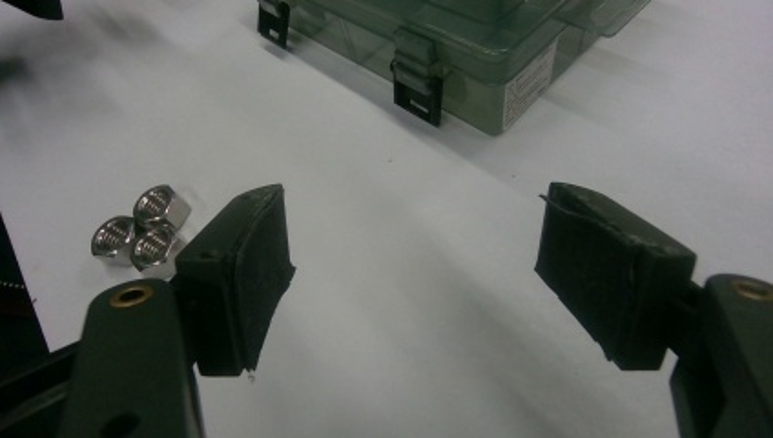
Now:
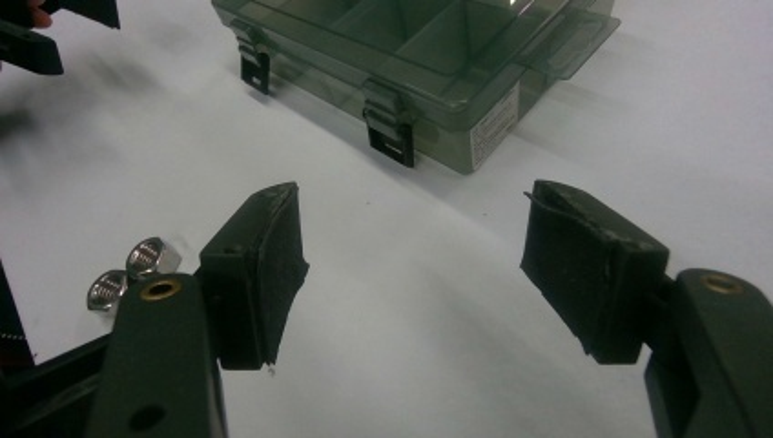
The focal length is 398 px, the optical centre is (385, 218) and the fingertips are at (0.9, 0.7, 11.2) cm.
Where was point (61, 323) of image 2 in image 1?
[62, 270]
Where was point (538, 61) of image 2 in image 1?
[580, 17]
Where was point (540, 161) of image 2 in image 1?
[572, 126]
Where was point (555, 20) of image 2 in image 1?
out of view
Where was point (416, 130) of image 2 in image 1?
[446, 86]
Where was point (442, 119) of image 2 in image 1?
[479, 69]
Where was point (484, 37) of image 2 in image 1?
out of view
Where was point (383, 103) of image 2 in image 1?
[415, 53]
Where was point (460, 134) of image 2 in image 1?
[495, 87]
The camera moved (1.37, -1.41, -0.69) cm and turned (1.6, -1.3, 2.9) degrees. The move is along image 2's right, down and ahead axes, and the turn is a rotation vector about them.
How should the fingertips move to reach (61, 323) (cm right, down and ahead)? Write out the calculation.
Same point in image 1: (62, 270)
Lens distortion: small
With the camera's turn undone = (62, 270) rotated by (-1.6, 1.3, -2.9) degrees = (79, 296)
Disparity in y = 296 - 323 = -27 px
Pixels from centre = 296 - 218 = 78 px
Depth = (focal length × move down - pixels from centre × move ahead) / disparity = (398 × (-1.41) - 78 × (-0.69)) / (-27) = (-561.18 - (-53.82)) / (-27) = -507.36 / (-27) = 18.8 cm
Right of the camera ≈ -15.5 cm
Down from the camera ≈ 5.0 cm
From the fingertips = (right, down, depth) - fingertips = (-15.5, 5.0, 18.8) - (0.9, 0.7, 11.2) = (-16.4, 4.3, 7.6) cm
Between the fingers? no
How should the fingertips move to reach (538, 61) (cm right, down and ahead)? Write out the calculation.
Same point in image 1: (580, 17)
Lens distortion: small
With the camera's turn undone = (580, 17) rotated by (-1.6, 1.3, -2.9) degrees = (578, 19)
Disparity in y = 19 - 61 = -42 px
Pixels from centre = 19 - 218 = -199 px
Depth = (focal length × move down - pixels from centre × move ahead) / disparity = (398 × (-1.41) - (-199) × (-0.69)) / (-42) = (-561.18 - 137.31) / (-42) = -698.49 / (-42) = 16.6 cm
Right of the camera = (x - centre x) × depth / focal length = (538 - 385) × 16.6 / 398 = 6.4 cm
Down from the camera = (y - centre y) × depth / focal length = (61 - 218) × 16.6 / 398 = -6.5 cm
From the fingertips = (right, down, depth) - fingertips = (6.4, -6.5, 16.6) - (0.9, 0.7, 11.2) = (5.5, -7.2, 5.4) cm
Between the fingers? no
